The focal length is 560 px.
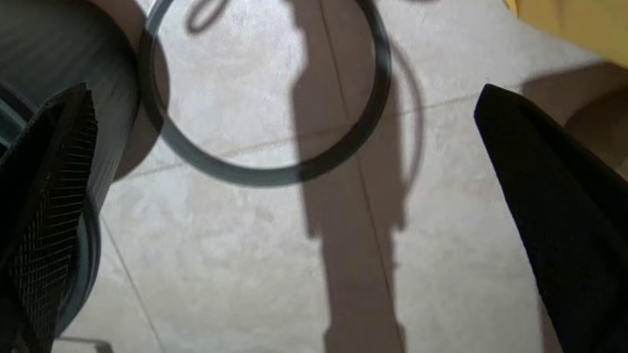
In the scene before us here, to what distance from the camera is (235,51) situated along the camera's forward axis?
0.56 m

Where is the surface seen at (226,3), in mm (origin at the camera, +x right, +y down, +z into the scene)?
(-87, -170, 532)

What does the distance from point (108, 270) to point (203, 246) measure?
0.13m

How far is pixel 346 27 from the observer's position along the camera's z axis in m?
0.55

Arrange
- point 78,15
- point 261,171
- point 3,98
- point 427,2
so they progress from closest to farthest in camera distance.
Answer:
1. point 3,98
2. point 78,15
3. point 427,2
4. point 261,171

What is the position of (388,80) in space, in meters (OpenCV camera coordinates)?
(0.074, -0.099, 0.583)

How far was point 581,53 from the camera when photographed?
1.926 feet

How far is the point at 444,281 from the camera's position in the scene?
72.0cm

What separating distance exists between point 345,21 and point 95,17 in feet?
0.80

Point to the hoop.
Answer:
[267, 61]

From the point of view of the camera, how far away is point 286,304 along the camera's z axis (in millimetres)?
725

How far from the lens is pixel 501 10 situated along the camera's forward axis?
1.827 ft

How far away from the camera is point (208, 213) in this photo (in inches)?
25.70

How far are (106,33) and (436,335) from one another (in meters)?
0.55

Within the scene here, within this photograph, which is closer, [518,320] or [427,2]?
[427,2]

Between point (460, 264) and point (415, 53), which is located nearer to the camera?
point (415, 53)

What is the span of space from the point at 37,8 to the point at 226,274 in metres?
0.39

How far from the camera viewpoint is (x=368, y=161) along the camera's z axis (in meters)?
0.63
